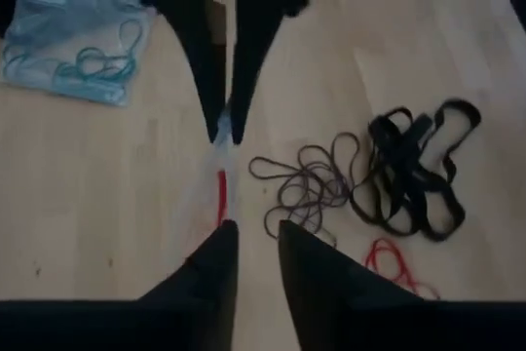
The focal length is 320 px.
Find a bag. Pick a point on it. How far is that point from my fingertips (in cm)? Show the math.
Where the fingertips would meet: pixel (260, 233), depth ≈ 11.0 cm
Bag: pixel (76, 39), depth ≈ 38.1 cm
Forward = object depth − fingertip depth = 38.1 − 11.0 = 27.1 cm
Right of the fingertips ≈ -19.8 cm
Down from the fingertips ≈ -18.8 cm
Straight-line distance = √(forward² + right² + down²) = √(27.1² + (-19.8)² + (-18.8)²) = 38.5 cm
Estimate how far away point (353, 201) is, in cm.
33.7
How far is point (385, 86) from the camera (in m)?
0.391
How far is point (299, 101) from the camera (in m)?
0.380
